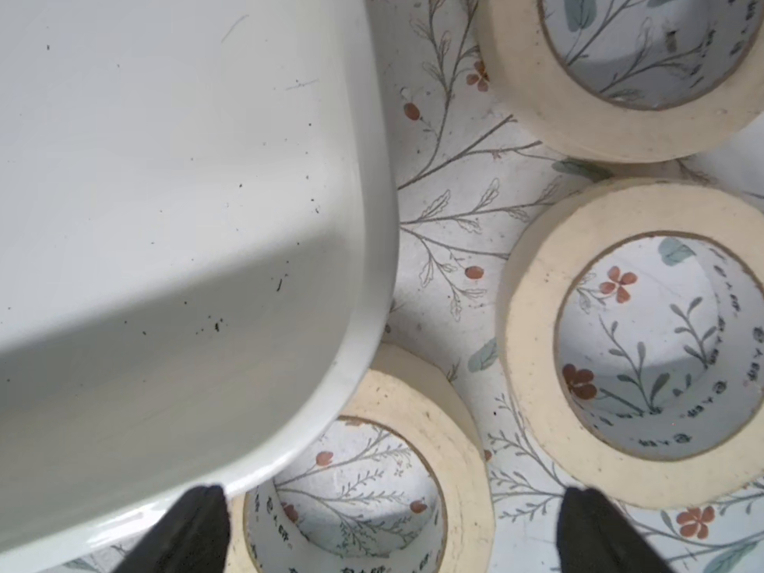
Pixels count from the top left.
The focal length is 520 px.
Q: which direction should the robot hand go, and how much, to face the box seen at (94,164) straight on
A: 14.0 centimeters to the left and 0.2 centimeters up, roughly.
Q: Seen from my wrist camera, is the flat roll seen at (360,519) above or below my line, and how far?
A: Around 13.8 centimeters down, I think.
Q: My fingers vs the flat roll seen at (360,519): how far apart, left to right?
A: Looks like 2.0 centimeters to the left.
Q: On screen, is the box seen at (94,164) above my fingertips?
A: Yes.
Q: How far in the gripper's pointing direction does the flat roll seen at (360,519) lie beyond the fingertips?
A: Estimated 9.8 centimeters.
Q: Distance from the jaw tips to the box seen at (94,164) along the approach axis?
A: 15.9 centimeters ahead.
